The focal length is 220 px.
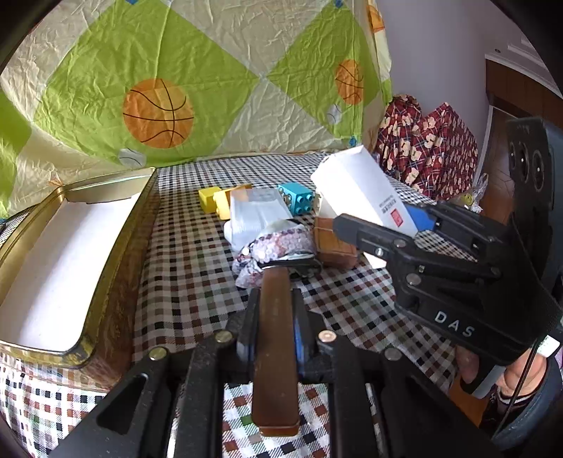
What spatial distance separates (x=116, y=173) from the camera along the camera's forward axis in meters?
0.249

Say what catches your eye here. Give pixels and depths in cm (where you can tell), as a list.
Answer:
- brown flat block (333,243): 20.4 cm
- checked worktop (190,268): 18.3 cm
- clear plastic case (255,211)
- open gold tin (116,247): 12.0 cm

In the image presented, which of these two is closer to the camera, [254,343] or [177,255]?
[254,343]

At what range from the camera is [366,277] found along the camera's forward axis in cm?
19.3

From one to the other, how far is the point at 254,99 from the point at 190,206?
32.7cm

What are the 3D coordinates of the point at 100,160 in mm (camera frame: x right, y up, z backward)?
(-380, 176, -329)

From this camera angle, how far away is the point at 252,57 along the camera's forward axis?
35.8 cm

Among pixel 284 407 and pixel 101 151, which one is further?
pixel 101 151

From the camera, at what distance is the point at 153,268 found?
0.566 feet

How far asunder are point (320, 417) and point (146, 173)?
342 millimetres

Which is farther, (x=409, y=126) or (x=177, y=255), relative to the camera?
(x=409, y=126)

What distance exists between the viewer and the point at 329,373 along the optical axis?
2.55 inches

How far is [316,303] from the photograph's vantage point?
164 mm

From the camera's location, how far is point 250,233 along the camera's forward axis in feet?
0.525

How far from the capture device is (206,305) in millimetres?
152

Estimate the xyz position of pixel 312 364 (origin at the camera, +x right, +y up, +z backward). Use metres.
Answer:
(0.014, -0.045, -0.068)

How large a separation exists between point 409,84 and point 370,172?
0.962 metres

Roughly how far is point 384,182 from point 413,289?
87 mm
